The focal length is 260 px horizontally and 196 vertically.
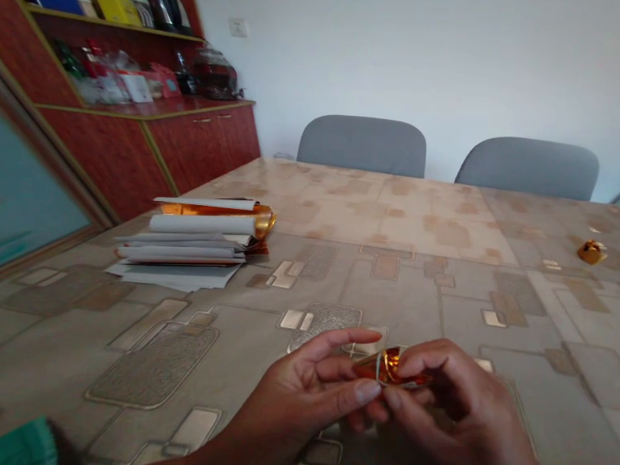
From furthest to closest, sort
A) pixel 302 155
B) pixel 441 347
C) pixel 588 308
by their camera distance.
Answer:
pixel 302 155 → pixel 588 308 → pixel 441 347

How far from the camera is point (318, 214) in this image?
0.511 metres

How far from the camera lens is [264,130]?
1.766m

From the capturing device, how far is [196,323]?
32.7 cm

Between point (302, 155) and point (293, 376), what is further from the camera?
point (302, 155)

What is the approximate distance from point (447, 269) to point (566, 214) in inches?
17.92

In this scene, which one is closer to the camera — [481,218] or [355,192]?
[481,218]

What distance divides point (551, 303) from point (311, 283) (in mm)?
335

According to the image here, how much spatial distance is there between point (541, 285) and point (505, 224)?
20.5 centimetres

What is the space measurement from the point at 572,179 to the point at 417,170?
45.6 cm

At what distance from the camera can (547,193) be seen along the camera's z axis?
0.585m

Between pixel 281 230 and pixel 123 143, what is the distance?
44.94 inches

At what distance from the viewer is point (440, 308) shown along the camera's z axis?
30.6 cm

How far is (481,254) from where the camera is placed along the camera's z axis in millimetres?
385

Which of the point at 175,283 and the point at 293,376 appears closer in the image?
the point at 293,376

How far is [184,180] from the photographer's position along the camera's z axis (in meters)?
1.389

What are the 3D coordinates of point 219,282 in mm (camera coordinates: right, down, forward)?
(-107, 82, 372)

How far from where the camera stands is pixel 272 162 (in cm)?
76.4

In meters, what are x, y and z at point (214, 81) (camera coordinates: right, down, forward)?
(-0.487, -1.068, 1.441)

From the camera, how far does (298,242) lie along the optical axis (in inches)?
17.23

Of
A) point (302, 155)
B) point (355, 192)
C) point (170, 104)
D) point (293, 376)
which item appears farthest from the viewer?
point (170, 104)

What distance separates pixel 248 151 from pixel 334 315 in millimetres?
1768

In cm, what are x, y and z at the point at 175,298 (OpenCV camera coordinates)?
(-14.7, 9.9, 36.0)
